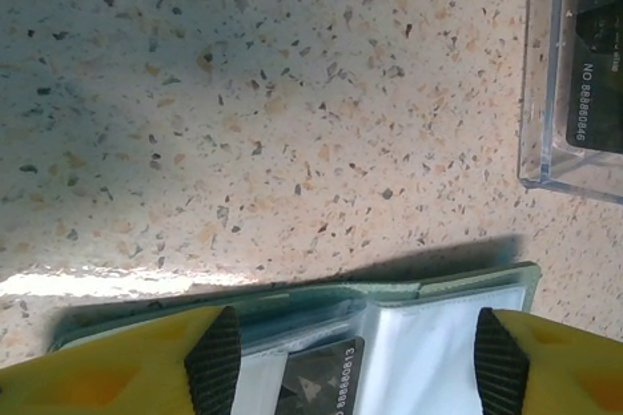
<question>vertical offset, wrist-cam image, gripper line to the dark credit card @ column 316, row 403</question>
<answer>5.7 cm down</answer>
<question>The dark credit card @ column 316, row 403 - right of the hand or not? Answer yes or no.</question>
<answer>No</answer>
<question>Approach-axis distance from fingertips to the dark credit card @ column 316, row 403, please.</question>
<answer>2.8 cm</answer>
